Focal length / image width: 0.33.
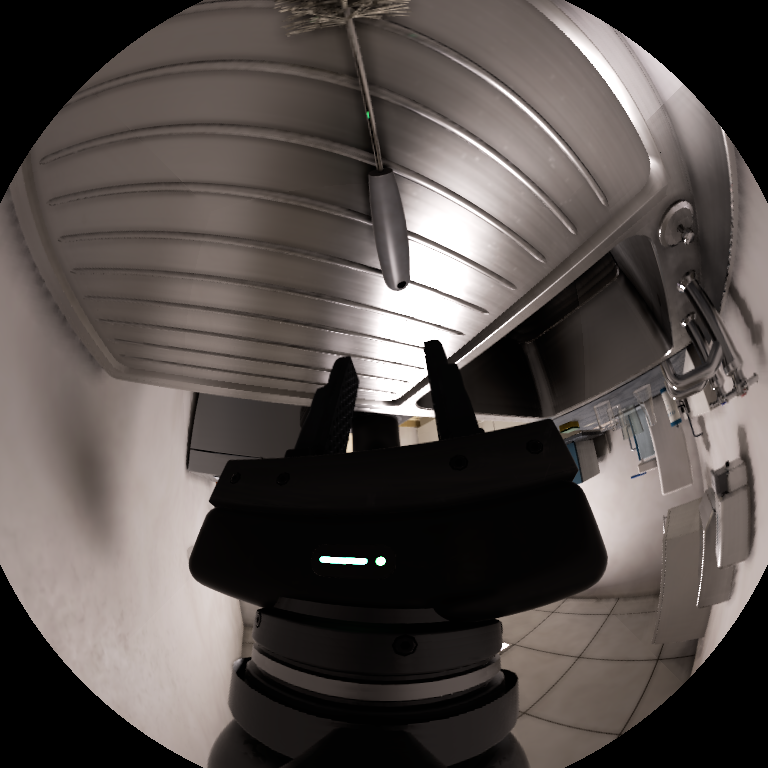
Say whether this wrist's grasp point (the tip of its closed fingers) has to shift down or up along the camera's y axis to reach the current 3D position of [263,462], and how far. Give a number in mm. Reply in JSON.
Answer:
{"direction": "down", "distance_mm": 39}

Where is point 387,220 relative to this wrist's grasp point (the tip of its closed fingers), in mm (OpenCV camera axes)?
(-1, -90, -16)

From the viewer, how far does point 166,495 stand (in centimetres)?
58.4

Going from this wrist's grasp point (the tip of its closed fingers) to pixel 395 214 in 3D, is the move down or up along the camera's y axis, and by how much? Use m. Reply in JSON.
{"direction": "up", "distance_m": 0.093}

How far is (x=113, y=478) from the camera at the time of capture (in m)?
0.295

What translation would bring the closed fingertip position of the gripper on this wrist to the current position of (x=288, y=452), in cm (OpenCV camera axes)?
(-4.0, 4.0, -6.3)

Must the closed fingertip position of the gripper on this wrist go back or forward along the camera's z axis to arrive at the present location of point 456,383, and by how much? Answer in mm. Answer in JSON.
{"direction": "back", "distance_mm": 48}

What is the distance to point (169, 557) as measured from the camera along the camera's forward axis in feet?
1.639

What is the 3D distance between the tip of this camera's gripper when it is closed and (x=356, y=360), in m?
0.188

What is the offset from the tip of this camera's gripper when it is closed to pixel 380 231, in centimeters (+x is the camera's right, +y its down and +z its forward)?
(-0.6, -8.6, -0.8)

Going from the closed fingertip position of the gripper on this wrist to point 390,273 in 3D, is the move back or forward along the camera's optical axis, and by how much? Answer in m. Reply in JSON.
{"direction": "forward", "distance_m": 0.030}

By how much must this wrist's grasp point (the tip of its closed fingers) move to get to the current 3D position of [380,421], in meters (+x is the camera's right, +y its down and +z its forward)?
(-0.014, 0.123, 0.586)

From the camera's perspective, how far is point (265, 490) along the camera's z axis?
0.217 feet

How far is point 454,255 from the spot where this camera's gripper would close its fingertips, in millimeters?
115

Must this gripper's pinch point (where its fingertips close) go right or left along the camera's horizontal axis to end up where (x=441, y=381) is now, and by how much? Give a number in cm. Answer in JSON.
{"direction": "right", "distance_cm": 2.1}

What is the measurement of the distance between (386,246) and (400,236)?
0.012 m

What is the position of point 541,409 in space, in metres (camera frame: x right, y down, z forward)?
(0.520, 0.084, 0.731)

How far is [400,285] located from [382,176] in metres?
0.102

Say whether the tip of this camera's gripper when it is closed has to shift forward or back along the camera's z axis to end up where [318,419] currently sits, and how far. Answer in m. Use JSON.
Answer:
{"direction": "back", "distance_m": 0.046}
